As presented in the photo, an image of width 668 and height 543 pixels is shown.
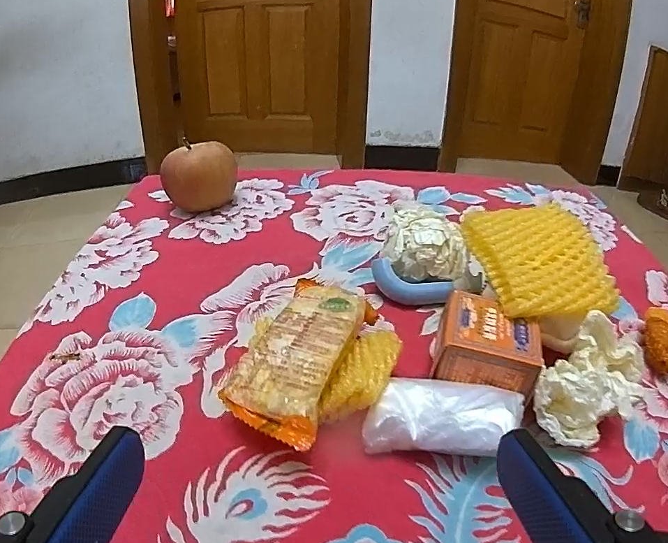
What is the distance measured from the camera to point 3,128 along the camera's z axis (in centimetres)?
152.0

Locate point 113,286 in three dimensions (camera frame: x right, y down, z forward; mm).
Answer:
(-161, 8, 285)

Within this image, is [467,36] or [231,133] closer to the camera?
[467,36]

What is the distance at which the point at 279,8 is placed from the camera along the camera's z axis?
5.530 ft

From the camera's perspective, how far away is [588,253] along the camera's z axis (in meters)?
0.216

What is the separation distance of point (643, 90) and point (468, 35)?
1.096 m

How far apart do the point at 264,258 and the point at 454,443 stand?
20.1 cm

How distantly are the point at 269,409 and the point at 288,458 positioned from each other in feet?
0.102

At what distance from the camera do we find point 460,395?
0.175 meters

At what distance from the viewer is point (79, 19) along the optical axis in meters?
1.340

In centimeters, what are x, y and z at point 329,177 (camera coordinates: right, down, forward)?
(-0.4, -10.0, 45.1)

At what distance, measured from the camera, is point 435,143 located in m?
1.899

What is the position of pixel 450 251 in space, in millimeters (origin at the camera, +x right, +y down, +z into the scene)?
(75, -13, 269)

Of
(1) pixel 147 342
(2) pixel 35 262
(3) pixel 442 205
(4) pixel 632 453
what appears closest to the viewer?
(4) pixel 632 453

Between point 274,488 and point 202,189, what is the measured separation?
0.266 meters

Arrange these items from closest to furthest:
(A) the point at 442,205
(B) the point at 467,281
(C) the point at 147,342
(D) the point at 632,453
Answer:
(D) the point at 632,453 < (C) the point at 147,342 < (B) the point at 467,281 < (A) the point at 442,205

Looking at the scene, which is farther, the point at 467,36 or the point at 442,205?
the point at 467,36

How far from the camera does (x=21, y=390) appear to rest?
0.197 metres

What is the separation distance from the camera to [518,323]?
195mm

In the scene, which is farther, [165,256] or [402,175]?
[402,175]

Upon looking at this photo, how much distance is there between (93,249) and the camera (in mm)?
329

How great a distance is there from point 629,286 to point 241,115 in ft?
6.527

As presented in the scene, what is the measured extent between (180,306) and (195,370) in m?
0.060
